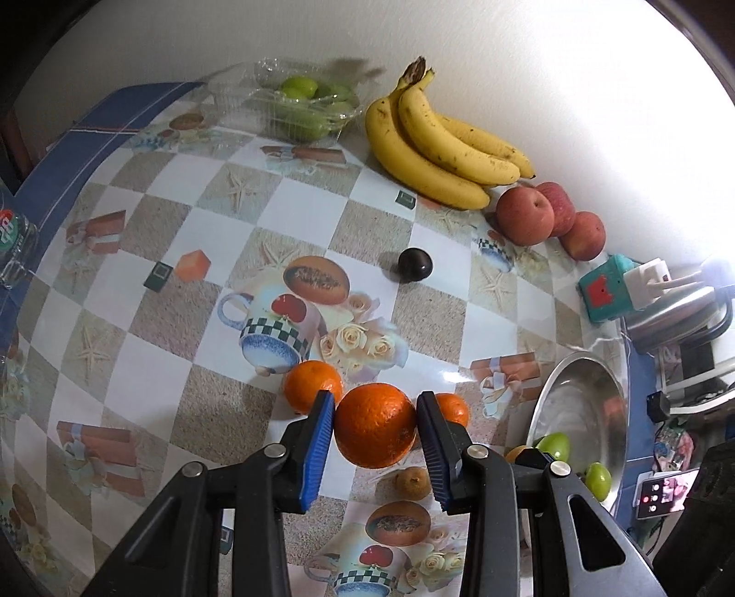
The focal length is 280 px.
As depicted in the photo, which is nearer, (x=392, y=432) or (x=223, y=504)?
(x=223, y=504)

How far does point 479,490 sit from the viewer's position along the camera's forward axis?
0.061 m

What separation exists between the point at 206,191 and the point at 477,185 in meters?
0.282

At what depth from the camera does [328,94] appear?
0.265m

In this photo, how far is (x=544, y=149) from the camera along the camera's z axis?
30.1 centimetres

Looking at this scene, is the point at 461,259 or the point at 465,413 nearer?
the point at 465,413

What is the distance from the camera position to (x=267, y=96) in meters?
0.208

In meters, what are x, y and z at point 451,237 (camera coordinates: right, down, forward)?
(0.081, -0.089, 0.273)

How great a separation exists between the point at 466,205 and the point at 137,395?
35.7cm

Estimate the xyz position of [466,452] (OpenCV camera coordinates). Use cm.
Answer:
(2.9, 3.9, 7.6)

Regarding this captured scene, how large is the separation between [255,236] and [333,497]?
0.212 m

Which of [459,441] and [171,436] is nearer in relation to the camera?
[459,441]

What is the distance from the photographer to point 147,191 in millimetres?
190

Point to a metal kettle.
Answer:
(675,312)

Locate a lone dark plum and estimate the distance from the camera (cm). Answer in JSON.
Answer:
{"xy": [415, 265], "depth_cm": 22.4}

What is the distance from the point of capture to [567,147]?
0.928ft

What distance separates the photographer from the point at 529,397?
245 mm

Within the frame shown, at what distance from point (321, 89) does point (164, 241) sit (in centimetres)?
27.3

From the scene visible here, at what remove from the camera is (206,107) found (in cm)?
24.9
